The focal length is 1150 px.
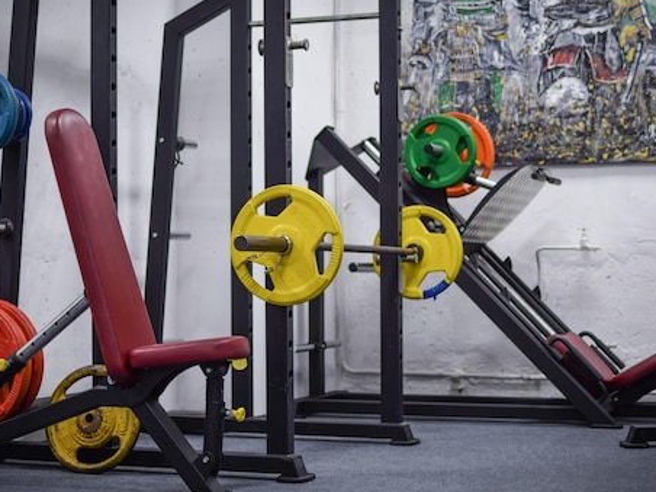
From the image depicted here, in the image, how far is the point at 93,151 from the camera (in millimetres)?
3487

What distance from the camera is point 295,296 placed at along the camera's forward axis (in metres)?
3.52

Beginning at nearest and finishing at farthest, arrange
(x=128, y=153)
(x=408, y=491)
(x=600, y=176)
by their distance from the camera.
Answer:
(x=408, y=491) < (x=128, y=153) < (x=600, y=176)

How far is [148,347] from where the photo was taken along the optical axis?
3312 mm

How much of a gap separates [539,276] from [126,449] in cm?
295

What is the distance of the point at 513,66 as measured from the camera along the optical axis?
20.0 feet

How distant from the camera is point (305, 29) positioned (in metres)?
6.25

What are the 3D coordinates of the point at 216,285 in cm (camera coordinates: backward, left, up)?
(-539, 52, -18)

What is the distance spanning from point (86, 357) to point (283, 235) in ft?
5.19

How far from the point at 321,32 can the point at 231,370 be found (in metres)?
2.16

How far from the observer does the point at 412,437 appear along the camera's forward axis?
15.1 feet

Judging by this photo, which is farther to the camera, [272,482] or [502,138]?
[502,138]

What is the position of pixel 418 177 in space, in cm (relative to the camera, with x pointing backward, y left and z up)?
(-521, -41, 31)

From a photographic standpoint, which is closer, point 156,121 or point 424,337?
point 156,121

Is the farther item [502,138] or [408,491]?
[502,138]

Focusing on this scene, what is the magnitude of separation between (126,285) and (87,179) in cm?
34

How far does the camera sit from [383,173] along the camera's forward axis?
455 centimetres

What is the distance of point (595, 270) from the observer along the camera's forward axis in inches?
235

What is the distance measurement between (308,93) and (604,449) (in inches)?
105

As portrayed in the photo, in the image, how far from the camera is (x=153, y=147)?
520cm

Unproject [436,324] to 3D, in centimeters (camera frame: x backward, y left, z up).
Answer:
(-623, -59, -42)

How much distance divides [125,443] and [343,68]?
329 cm

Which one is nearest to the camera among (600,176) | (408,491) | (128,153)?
(408,491)
